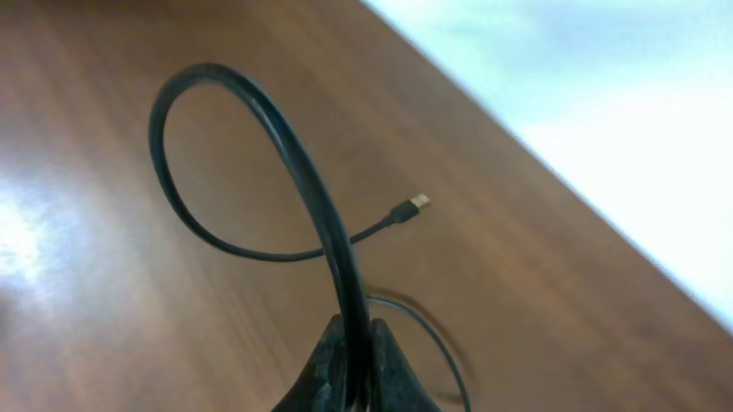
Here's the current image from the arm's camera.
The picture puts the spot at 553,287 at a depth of 15.7 inches.
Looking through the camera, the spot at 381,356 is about 2.8 inches away.
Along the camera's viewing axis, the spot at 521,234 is 16.7 inches out.
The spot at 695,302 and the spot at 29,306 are 29.5 inches apart.
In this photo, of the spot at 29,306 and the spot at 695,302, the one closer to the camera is the spot at 695,302.
